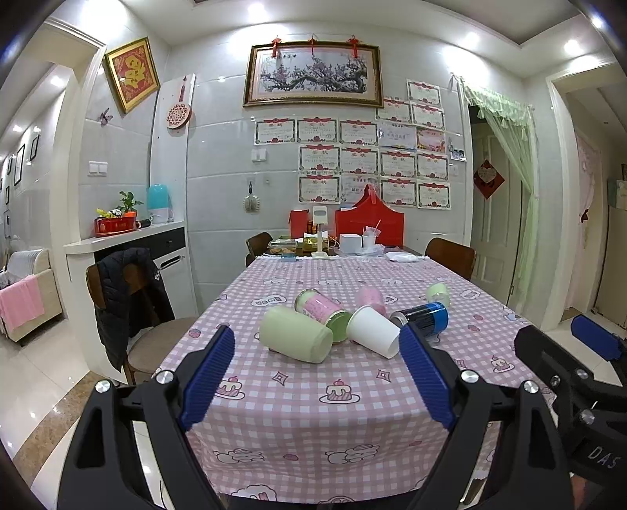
The pink cup located at 370,298 appears at a camera distance of 51.1cm.
The vector from the pale green cup located at 296,334 to the pink-and-green can located at 323,310 has a length of 9.0cm.
The pink checked tablecloth located at 314,396 lies at roughly 29.7cm from the camera.
Between the pink-and-green can located at 323,310 and the spot at 479,164, the one more in the foreground is the pink-and-green can located at 323,310.
Seen from the camera, the white paper cup located at 372,332 lies at a depth of 38.7cm.
